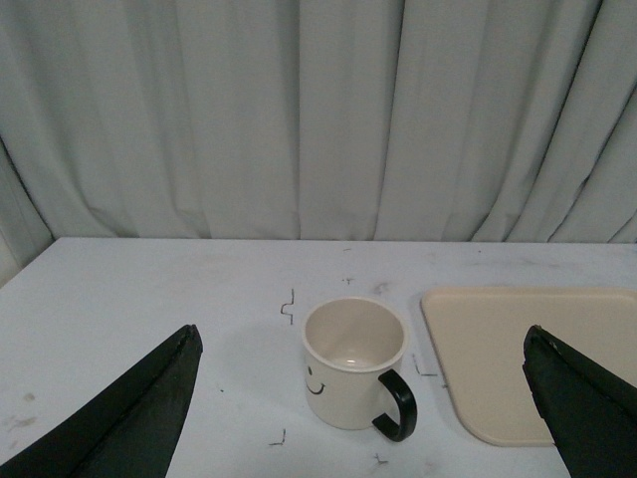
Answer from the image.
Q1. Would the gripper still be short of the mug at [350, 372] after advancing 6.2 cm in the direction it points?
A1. Yes

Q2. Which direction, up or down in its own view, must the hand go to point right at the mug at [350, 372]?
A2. Down

